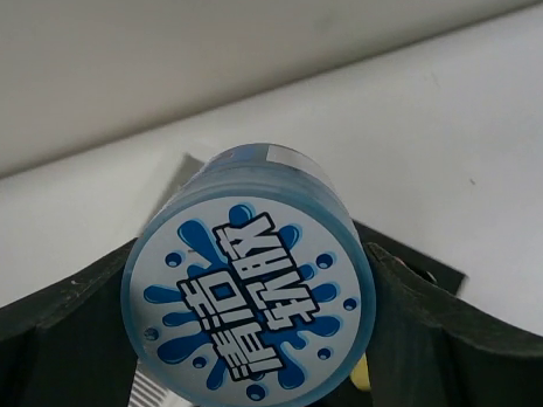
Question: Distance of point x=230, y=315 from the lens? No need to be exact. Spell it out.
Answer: one hundred nine millimetres

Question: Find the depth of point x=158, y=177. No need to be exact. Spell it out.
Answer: four hundred seventy millimetres

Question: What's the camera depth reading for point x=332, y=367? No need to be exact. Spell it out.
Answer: seventy-three millimetres

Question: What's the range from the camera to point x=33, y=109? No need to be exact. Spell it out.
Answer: four hundred seventeen millimetres

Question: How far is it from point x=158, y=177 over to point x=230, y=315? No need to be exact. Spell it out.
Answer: three hundred eighty millimetres

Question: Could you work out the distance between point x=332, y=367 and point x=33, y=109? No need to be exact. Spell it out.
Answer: four hundred twenty-nine millimetres

